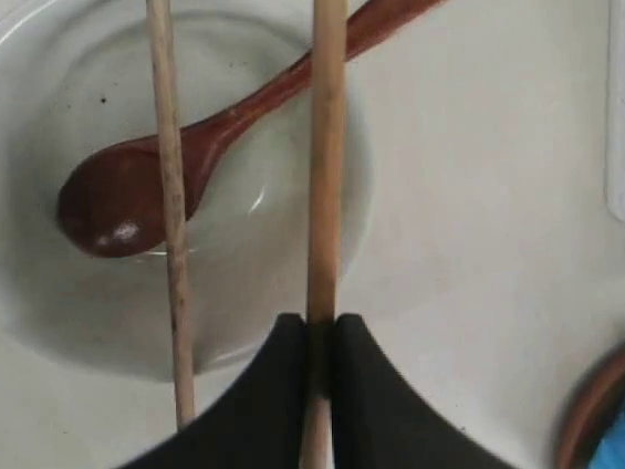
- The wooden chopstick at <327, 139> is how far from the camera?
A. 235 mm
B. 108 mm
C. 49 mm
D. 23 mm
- B
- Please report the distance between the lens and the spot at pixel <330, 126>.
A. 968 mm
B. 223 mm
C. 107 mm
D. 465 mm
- C
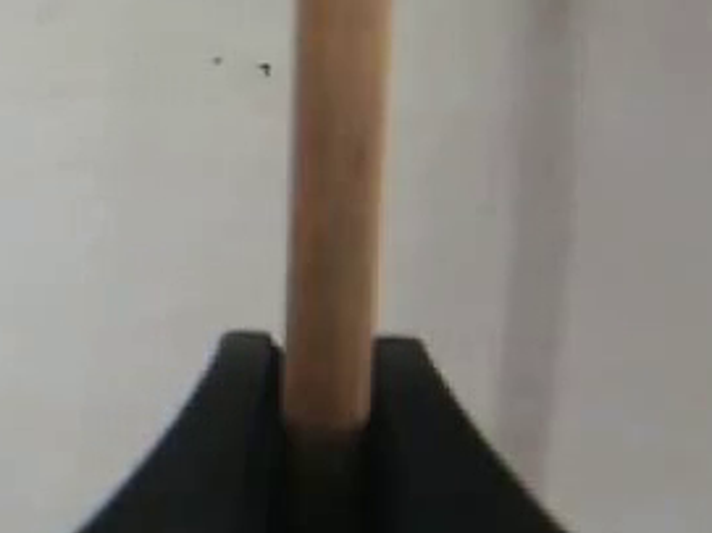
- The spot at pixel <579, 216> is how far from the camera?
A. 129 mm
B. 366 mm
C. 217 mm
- C
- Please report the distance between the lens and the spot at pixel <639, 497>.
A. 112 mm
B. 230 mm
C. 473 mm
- B
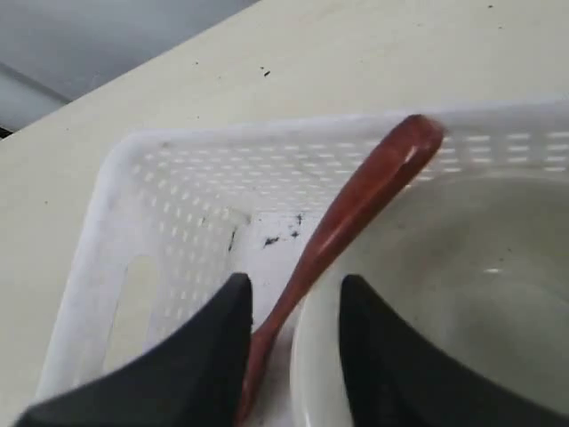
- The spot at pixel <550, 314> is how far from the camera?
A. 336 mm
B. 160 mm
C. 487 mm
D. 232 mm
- B
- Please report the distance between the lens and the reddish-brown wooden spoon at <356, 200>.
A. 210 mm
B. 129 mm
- B
